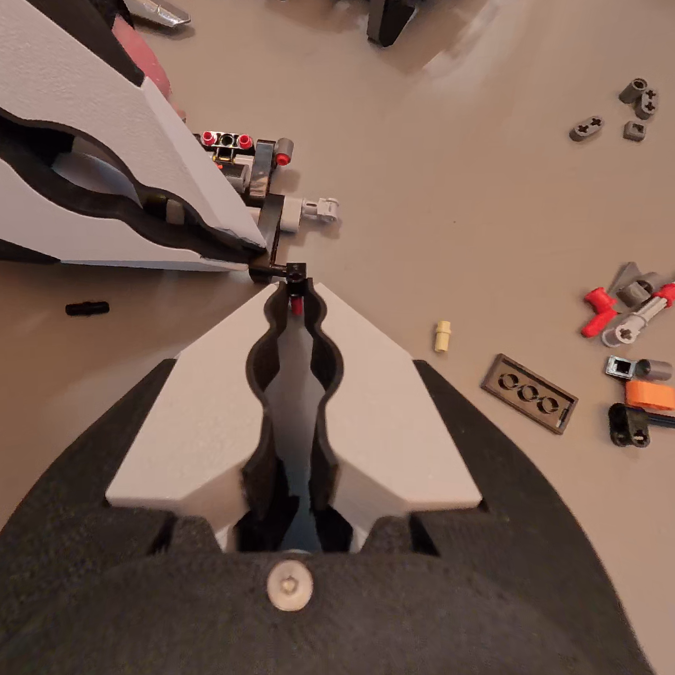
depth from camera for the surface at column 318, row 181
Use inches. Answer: 6.9 inches
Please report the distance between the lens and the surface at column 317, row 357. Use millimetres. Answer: 108 millimetres
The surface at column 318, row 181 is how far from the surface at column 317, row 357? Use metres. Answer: 0.103 metres
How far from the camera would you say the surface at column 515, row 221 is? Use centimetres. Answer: 17.9 centimetres
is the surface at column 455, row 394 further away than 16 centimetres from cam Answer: nope
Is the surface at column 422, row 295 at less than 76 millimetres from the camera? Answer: nope
